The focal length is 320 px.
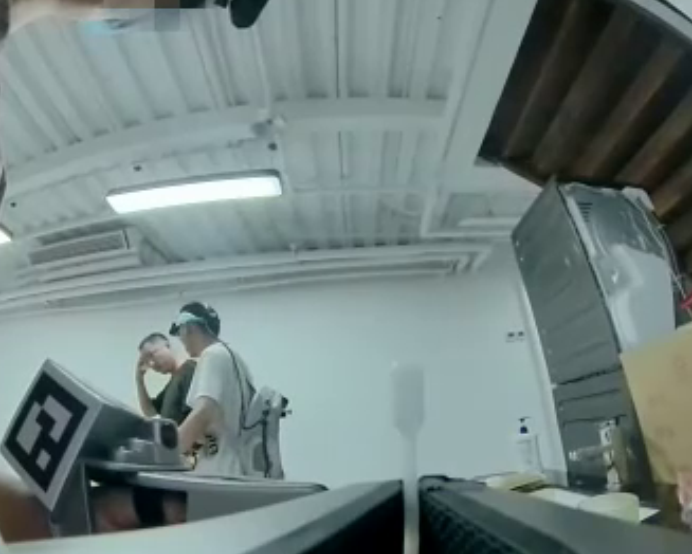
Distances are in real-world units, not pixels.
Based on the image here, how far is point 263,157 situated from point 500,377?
8.802ft

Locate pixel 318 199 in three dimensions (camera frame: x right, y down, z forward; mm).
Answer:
(-234, -640, 2681)

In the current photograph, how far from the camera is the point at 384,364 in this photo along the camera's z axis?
8.962ft

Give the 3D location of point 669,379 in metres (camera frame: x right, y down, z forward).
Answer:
(0.658, 0.195, 0.428)

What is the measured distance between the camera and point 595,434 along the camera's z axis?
89.0cm

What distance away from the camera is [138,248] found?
276.8 centimetres

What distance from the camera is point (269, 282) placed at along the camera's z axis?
3.04 meters

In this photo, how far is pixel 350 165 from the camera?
2.34 metres

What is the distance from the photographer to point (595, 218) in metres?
1.05

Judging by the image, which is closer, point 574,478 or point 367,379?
point 574,478

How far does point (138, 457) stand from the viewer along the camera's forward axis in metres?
0.17

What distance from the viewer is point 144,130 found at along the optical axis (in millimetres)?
1844

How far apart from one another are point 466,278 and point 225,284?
2378mm

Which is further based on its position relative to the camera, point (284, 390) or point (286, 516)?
point (284, 390)

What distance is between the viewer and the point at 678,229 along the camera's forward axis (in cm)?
147.6

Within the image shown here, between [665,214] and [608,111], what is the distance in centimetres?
78.3

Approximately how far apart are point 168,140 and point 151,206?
1.447 feet

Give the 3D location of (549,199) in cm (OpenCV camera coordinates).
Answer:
(86.5, -36.3, 121.2)

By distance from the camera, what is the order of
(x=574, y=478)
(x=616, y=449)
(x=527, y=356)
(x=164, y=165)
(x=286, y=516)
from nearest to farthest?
(x=286, y=516) < (x=616, y=449) < (x=574, y=478) < (x=164, y=165) < (x=527, y=356)

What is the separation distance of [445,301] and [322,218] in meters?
1.39

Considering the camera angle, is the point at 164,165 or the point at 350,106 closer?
the point at 350,106

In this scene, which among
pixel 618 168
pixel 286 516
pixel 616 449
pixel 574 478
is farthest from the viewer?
pixel 618 168

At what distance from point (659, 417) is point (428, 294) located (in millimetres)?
2581
